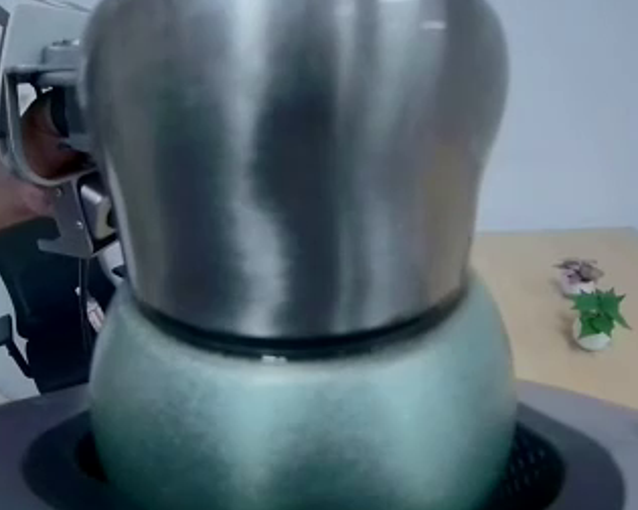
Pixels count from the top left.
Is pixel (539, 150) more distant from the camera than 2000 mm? nope
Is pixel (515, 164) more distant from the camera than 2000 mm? nope
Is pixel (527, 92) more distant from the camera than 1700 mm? nope
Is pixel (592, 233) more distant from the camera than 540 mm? yep
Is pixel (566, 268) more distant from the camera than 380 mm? yep
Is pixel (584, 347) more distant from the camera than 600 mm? nope
